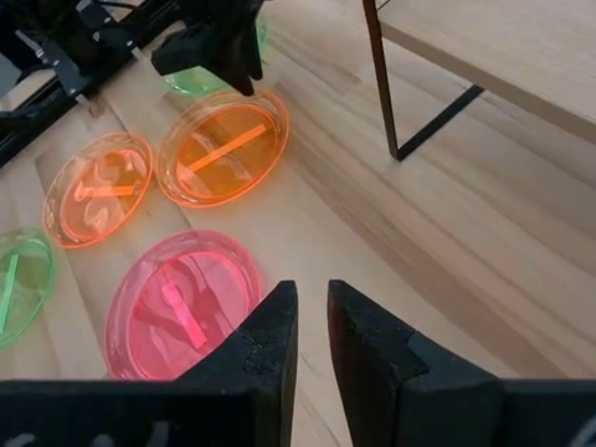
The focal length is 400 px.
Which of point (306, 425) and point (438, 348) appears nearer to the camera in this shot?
point (438, 348)

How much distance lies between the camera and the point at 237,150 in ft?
1.416

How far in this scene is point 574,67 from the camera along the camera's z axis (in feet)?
0.597

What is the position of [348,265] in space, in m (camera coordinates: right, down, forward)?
(0.040, 0.034, 0.331)

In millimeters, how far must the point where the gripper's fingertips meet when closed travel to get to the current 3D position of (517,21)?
183

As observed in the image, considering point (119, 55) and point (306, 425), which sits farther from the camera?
point (119, 55)

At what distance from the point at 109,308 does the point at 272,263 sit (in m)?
0.174

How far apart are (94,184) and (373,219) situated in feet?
1.138

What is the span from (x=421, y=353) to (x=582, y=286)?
266 millimetres

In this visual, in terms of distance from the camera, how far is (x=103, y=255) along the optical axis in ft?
1.392

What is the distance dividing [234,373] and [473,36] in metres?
0.214

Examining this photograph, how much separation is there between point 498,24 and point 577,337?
195mm

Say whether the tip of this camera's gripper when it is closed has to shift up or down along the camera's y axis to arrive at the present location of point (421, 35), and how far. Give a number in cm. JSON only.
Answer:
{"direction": "up", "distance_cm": 12.1}

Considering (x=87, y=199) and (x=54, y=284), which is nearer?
(x=54, y=284)

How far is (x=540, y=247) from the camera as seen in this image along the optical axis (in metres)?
0.292

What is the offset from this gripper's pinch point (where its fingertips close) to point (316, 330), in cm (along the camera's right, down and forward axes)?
(0.9, 6.4, 20.4)

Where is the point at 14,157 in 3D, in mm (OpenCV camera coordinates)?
(-424, -99, 575)

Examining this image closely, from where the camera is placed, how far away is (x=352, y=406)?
0.276ft

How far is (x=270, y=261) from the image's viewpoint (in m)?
0.356

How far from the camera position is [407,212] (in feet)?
1.102

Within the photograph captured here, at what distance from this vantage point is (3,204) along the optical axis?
53.1 centimetres

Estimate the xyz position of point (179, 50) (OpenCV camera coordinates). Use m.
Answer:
(-0.098, -0.143, 0.328)

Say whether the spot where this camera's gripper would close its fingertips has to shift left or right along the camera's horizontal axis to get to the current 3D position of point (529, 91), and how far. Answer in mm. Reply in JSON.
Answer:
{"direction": "right", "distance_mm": 99}

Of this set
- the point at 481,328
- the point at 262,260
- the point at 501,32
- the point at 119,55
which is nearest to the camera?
the point at 501,32

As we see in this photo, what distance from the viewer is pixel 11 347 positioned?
40.7 cm

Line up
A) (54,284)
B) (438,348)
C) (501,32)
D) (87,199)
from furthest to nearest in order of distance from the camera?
1. (87,199)
2. (54,284)
3. (501,32)
4. (438,348)

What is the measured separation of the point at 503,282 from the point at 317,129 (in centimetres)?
22.1
